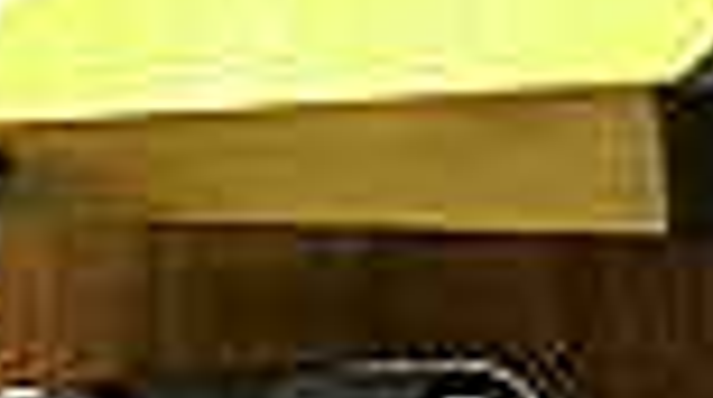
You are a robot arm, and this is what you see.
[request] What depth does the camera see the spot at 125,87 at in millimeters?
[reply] 231 mm
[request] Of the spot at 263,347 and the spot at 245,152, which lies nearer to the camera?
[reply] the spot at 245,152
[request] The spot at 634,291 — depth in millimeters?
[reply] 942 mm
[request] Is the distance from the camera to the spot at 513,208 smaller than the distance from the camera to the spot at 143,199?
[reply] yes
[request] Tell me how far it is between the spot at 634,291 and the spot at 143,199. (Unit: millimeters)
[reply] 727 mm
